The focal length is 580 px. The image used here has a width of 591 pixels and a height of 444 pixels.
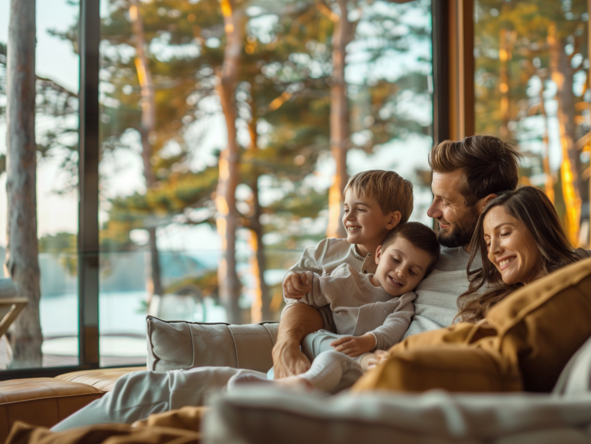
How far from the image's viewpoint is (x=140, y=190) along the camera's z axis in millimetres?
9896

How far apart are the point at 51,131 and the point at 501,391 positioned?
334cm

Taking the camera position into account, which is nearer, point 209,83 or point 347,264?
point 347,264

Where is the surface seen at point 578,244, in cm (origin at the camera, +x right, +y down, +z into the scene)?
(222, 18, 473)

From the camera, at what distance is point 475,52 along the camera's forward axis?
5.40m

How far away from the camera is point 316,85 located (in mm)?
11350

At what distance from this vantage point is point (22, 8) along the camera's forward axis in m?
3.31

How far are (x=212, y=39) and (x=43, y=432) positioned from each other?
10.5 meters

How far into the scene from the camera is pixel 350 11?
10.8 metres

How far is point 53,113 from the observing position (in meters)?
3.58

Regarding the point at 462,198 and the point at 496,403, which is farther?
the point at 462,198

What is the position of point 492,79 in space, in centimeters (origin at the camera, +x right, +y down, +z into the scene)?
(200, -144, 605)

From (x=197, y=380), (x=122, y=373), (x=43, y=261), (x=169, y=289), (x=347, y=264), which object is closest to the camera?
(x=197, y=380)

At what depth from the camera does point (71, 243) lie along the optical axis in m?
3.35

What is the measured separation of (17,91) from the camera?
331cm

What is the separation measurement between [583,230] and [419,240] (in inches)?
135

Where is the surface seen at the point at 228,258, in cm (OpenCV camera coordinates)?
(-121, 65, 1030)

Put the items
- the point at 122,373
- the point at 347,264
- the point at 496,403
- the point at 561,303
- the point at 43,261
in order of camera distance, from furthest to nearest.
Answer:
the point at 43,261 > the point at 122,373 > the point at 347,264 > the point at 561,303 > the point at 496,403

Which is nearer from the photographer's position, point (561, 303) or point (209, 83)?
point (561, 303)

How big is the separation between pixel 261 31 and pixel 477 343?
1075cm

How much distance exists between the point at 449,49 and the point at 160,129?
24.4ft

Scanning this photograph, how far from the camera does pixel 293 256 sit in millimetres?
7966

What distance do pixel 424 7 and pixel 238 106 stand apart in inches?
147
